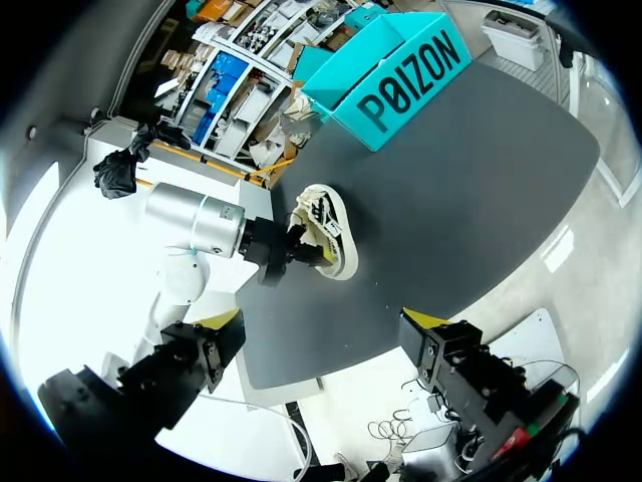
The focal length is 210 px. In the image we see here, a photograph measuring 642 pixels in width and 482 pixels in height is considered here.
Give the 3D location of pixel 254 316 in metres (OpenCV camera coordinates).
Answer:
(-0.242, 0.272, 0.683)

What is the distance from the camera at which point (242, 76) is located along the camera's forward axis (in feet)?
4.995

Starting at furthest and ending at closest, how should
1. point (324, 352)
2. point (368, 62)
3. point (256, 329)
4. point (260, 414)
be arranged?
point (260, 414) → point (256, 329) → point (368, 62) → point (324, 352)

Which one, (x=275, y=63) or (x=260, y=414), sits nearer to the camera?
(x=260, y=414)

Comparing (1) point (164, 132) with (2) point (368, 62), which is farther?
(1) point (164, 132)

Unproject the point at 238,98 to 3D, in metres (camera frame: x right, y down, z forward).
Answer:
(-0.935, -1.546, 1.817)

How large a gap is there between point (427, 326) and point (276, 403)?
1.390 m

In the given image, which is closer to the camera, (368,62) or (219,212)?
(219,212)

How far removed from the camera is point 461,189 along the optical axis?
30.2 centimetres

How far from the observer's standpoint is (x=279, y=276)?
1.146 feet

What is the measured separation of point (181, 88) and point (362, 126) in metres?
2.380

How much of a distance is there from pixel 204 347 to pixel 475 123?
1.622ft

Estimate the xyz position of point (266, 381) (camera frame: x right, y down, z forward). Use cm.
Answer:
(-18.5, 46.0, 55.8)

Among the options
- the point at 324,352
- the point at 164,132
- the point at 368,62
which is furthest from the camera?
the point at 164,132

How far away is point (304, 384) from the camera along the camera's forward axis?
121.2 centimetres

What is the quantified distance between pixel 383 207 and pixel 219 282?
2.195ft

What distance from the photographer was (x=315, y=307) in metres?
0.484

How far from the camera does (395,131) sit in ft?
1.398

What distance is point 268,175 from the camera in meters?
2.483

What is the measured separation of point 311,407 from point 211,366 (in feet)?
5.818

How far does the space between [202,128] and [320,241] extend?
90.18 inches

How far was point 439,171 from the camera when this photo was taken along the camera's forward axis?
0.339m

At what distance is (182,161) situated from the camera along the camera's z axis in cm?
184.2
